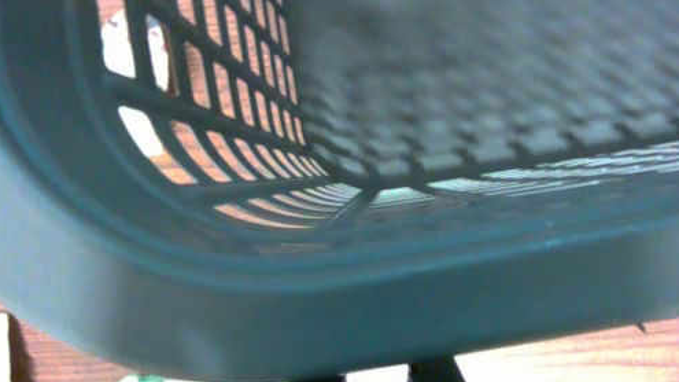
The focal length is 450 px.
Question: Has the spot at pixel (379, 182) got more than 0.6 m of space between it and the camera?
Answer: No.

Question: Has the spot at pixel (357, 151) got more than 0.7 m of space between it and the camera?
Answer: No.

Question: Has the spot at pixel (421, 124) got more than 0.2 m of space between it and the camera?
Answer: Yes.

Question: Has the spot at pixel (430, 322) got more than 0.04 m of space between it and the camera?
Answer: Yes.

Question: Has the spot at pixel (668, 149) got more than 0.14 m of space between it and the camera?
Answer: Yes.

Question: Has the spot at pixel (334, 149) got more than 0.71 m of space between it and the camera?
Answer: No.

